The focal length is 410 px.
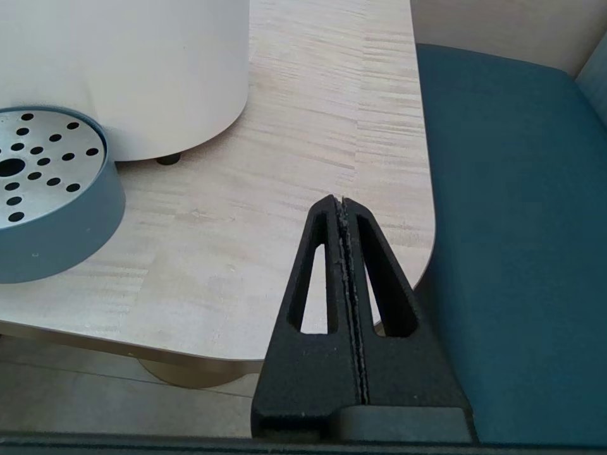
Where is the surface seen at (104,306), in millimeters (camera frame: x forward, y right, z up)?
(249, -124, -49)

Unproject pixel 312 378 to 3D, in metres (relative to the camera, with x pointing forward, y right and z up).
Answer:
(0.071, 0.001, -0.027)

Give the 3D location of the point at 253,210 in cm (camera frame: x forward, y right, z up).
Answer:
(31.3, -3.9, 1.3)

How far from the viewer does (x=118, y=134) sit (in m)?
0.30

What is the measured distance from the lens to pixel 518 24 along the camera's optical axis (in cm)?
117.1

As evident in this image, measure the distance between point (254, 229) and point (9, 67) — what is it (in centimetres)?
19.6

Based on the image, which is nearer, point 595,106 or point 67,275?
point 67,275

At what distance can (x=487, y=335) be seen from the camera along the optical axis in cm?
55.8

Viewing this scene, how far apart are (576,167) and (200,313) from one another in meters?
0.85

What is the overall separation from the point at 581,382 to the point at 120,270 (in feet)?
1.89

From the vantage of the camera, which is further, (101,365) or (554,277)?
(101,365)

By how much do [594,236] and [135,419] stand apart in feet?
3.37

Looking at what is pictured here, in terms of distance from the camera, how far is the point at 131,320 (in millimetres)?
245

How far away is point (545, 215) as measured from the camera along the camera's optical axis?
72.1 centimetres

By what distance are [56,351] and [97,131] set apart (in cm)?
97.2

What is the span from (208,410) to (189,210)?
0.81 meters

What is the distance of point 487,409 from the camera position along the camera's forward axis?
49.2cm

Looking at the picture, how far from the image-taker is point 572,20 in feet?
3.70

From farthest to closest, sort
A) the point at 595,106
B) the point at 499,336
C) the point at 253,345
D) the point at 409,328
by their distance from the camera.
1. the point at 595,106
2. the point at 499,336
3. the point at 253,345
4. the point at 409,328

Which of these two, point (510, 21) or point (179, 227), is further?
point (510, 21)

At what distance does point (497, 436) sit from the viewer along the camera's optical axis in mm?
476

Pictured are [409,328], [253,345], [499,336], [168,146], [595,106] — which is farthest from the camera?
[595,106]

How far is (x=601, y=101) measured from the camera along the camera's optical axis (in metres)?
1.00
